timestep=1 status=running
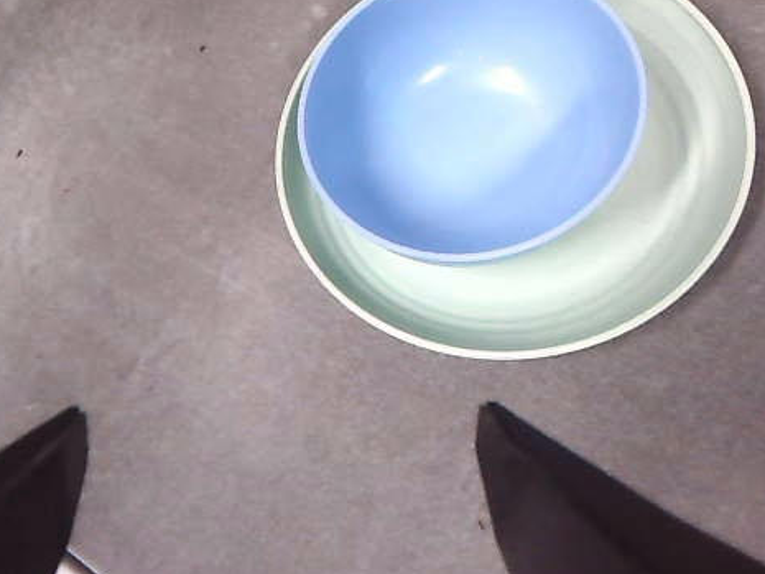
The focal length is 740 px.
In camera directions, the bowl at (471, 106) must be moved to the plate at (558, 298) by 2.4 centimetres right, 9.2 centimetres down and 5.1 centimetres back.
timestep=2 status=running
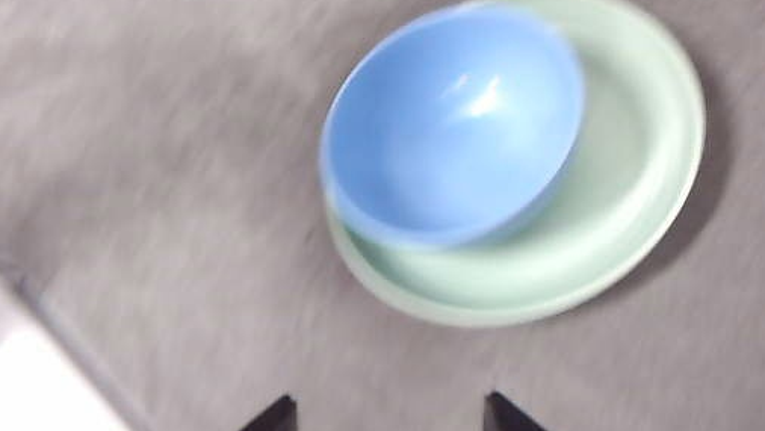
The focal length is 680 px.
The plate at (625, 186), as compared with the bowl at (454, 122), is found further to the right in the image.
